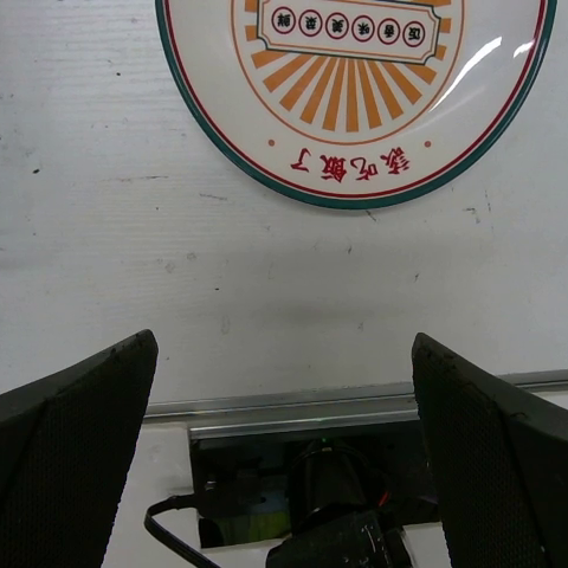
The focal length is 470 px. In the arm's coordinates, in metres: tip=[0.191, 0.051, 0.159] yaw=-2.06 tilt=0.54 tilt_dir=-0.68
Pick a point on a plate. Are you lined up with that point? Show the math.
Plate: pixel (347, 103)
Where the gripper would land: (266, 233)
Offset right in the image: about 0.046 m
Offset up in the image: about 0.077 m
Image right, in the arm's axes = (cos(yaw), sin(yaw)) = (cos(-2.06), sin(-2.06)) = (-0.470, -0.883)
Image up, in the arm's axes = (-sin(yaw), cos(yaw)) = (0.883, -0.470)
Move = offset right * image right + offset up * image up = 0.046 * (-0.470, -0.883) + 0.077 * (0.883, -0.470) = (0.046, -0.077) m
Target = tip + move = (0.191, 0.051) + (0.046, -0.077) = (0.237, -0.026) m
Length of the move = sqrt(0.046^2 + (-0.077)^2) = 0.090 m
Lined up (within 0.02 m)? 0.090 >= 0.02, so no
